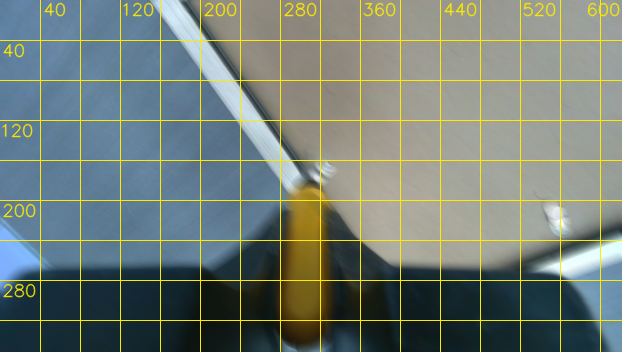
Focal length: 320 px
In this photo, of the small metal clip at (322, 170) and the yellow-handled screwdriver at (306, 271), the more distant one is the small metal clip.
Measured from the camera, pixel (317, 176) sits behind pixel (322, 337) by thirteen centimetres.
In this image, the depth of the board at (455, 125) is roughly nineteen centimetres.
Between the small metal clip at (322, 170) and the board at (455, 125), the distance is nine centimetres.
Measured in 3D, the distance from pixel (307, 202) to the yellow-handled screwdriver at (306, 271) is four centimetres.
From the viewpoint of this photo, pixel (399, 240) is twenty-three centimetres away.
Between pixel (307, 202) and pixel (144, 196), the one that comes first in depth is pixel (307, 202).
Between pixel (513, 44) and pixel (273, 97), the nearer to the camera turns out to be pixel (513, 44).
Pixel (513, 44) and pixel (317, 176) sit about fourteen centimetres from each other.
